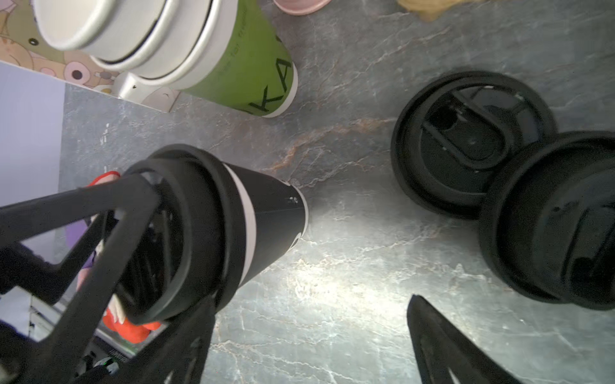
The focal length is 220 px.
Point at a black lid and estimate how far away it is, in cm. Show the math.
Location: (477, 115)
Opposite edges: (418, 94), (498, 168)
Span in pixels = √((498 - 418)² + (168 - 94)²) = 109 px
Real span ≈ 6.4 cm
Depth = focal length × real span / span in pixels = 220 × 6.4 / 109 = 12.9 cm
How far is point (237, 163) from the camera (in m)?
0.23
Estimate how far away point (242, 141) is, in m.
0.23
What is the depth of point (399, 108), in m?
0.17
